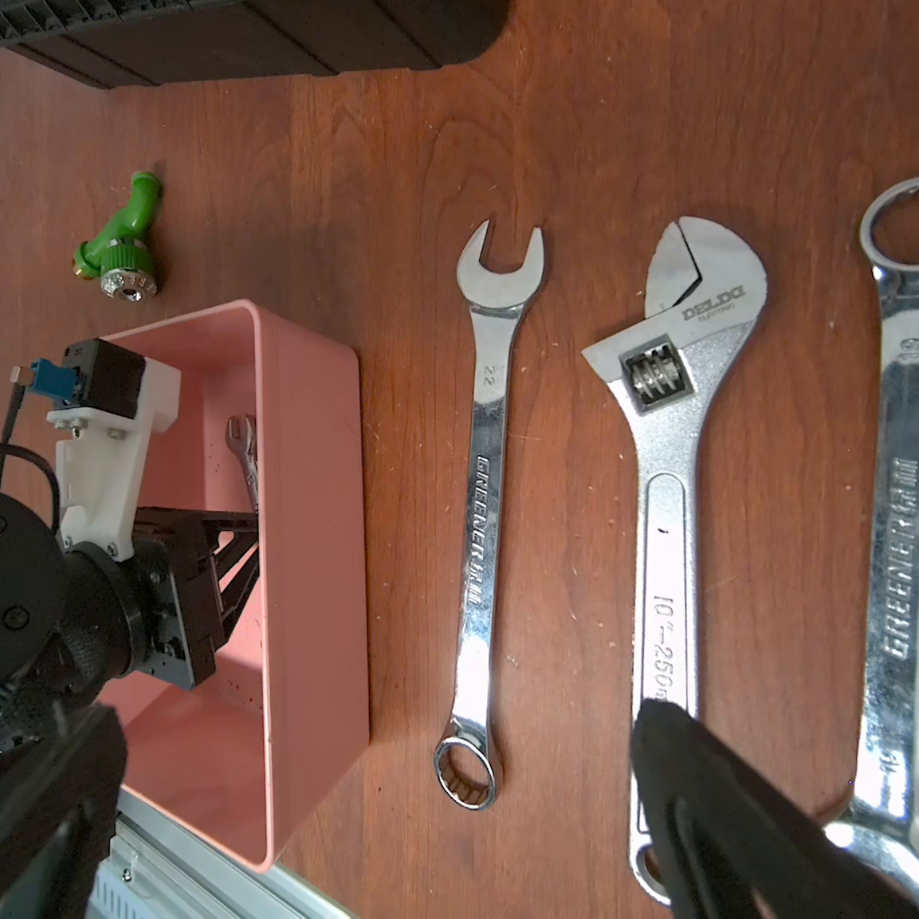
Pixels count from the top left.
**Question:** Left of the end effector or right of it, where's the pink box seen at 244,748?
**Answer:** left

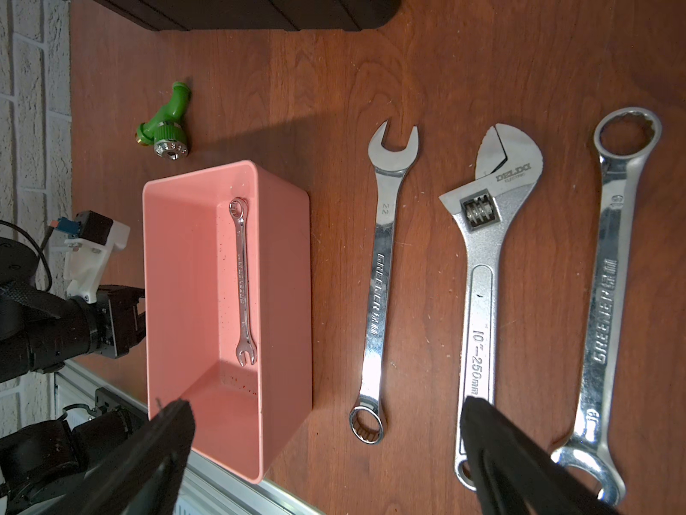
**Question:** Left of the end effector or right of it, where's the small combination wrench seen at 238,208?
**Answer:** left

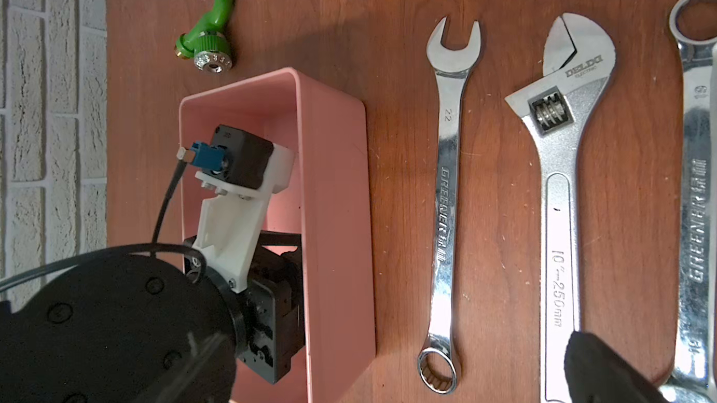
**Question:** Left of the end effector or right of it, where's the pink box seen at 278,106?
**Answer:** left

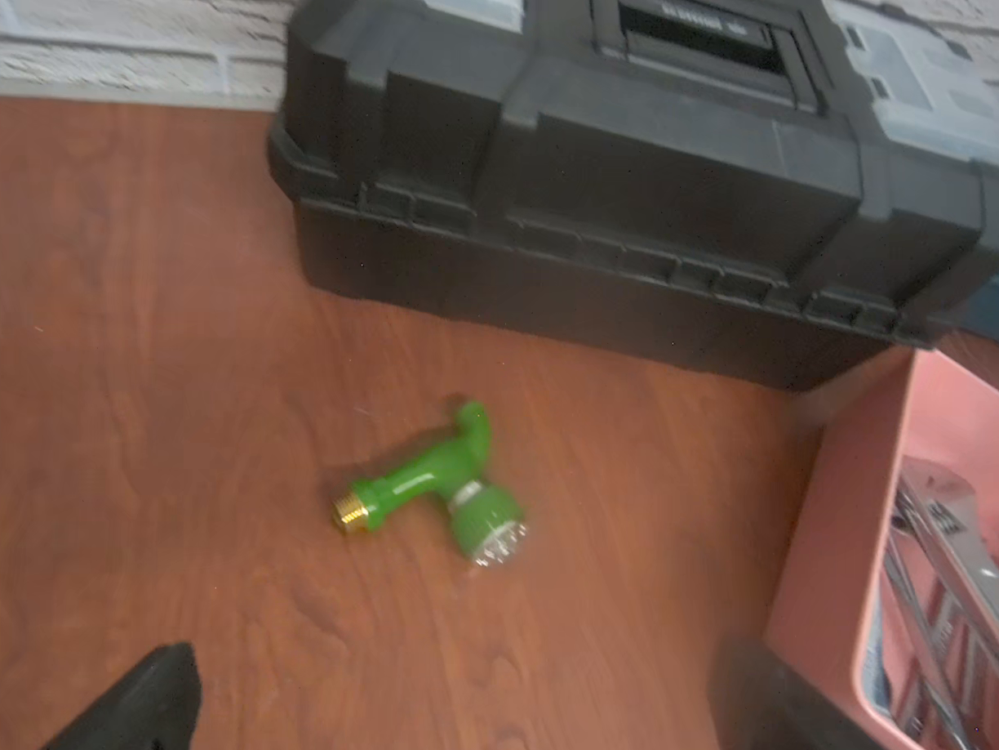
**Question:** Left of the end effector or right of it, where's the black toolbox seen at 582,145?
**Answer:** right

